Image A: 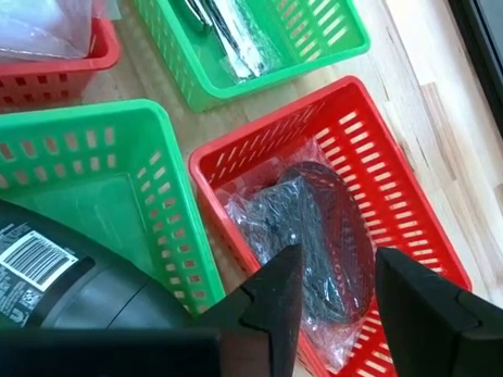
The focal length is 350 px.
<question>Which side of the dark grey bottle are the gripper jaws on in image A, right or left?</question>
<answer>right</answer>
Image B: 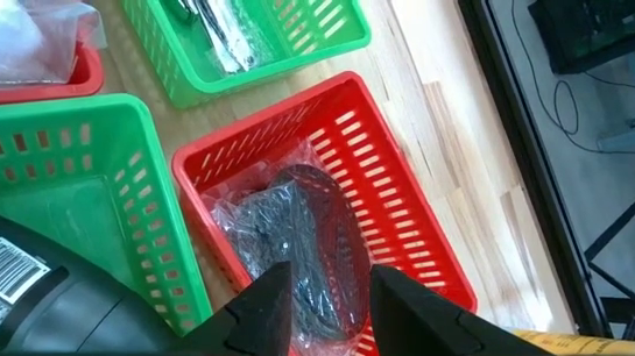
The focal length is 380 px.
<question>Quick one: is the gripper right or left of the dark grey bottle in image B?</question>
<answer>right</answer>
